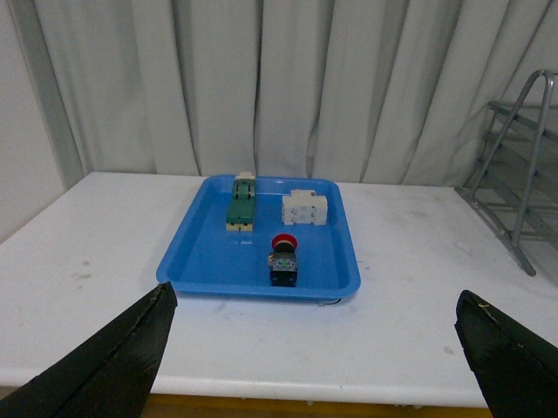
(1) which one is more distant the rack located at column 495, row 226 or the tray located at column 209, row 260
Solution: Looks like the rack.
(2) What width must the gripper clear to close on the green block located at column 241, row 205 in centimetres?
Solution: I'd estimate 4 cm.
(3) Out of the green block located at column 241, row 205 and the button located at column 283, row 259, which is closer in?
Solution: The button is the nearer one.
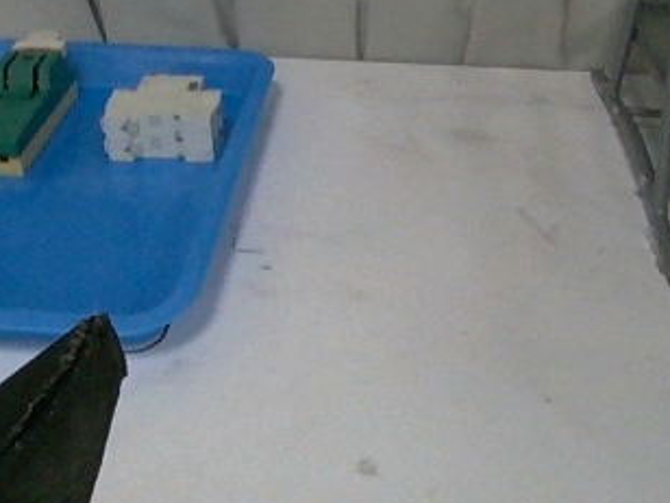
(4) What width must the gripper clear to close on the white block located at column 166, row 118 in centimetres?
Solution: I'd estimate 8 cm.
